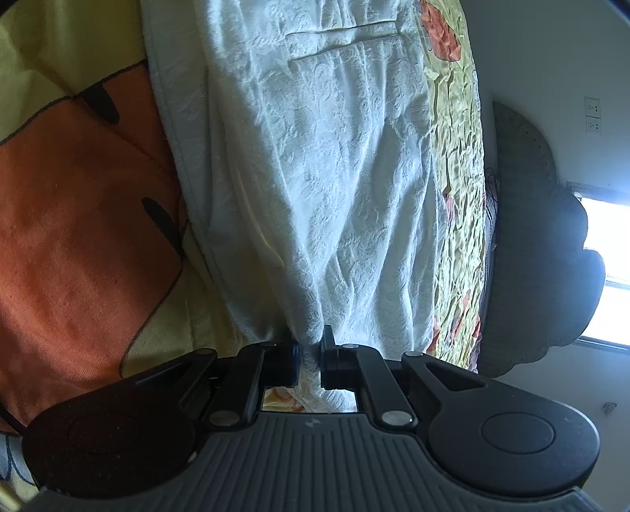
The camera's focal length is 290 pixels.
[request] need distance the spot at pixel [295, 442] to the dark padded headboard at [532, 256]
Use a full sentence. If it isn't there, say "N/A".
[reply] The actual distance between the spot at pixel [295, 442] and the dark padded headboard at [532, 256] is close to 170.4 cm.
